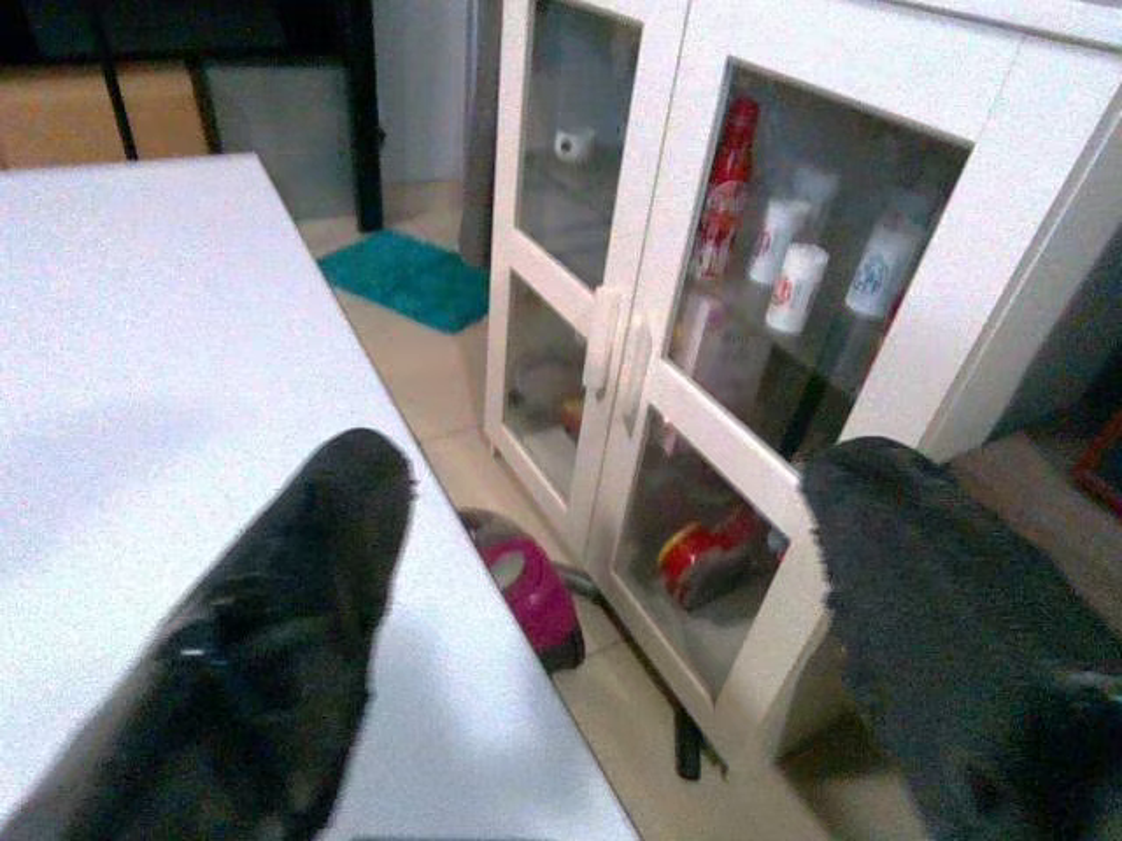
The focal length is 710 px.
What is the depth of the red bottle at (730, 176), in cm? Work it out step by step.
Real span ≈ 18.7 cm
Opposite edges: (704, 285), (749, 99)
Span in pixels = sqrt((749 - 704)^2 + (285 - 99)^2) = 191 px
Depth = focal length * real span / span in pixels = 710 * 18.7 / 191 = 69.5 cm
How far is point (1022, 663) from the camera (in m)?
0.06
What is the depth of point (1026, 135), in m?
0.42
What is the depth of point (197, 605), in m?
0.07
